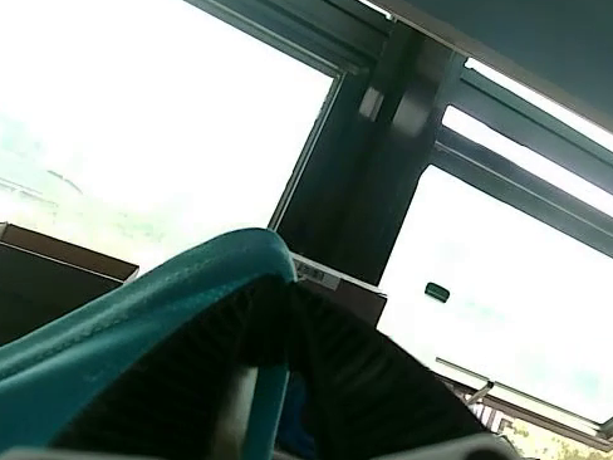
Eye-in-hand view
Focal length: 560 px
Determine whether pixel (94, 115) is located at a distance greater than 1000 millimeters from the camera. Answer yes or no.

no

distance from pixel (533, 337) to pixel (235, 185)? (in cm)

64.5 centimeters

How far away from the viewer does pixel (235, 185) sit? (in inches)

36.0 inches

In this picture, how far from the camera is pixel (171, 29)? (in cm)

86.2 centimeters

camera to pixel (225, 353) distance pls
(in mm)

104 millimeters

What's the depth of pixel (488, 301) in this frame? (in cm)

106.3 centimeters

